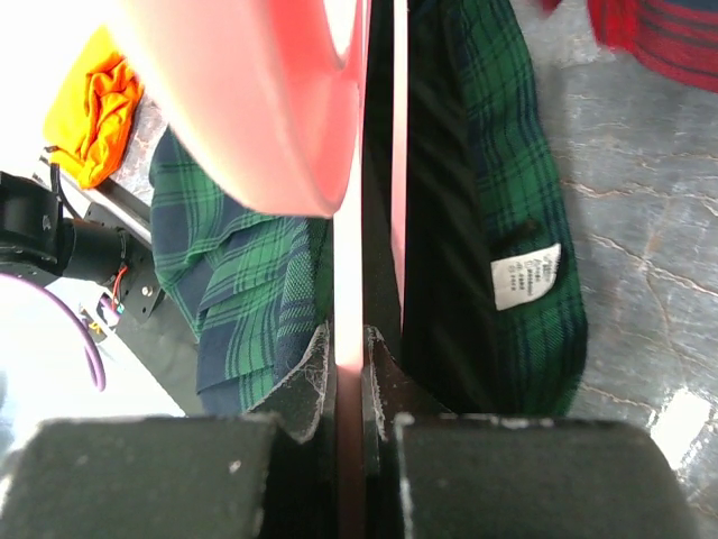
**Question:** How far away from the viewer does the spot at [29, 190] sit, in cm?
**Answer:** 38.8 cm.

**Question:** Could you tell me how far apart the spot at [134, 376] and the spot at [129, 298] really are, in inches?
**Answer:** 3.3 in.

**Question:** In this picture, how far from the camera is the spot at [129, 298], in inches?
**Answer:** 18.5 in.

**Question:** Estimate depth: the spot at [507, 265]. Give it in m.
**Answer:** 0.241 m.

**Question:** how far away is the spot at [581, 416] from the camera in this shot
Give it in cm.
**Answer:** 24.1 cm.

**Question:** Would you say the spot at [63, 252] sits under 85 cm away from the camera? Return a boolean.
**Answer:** True

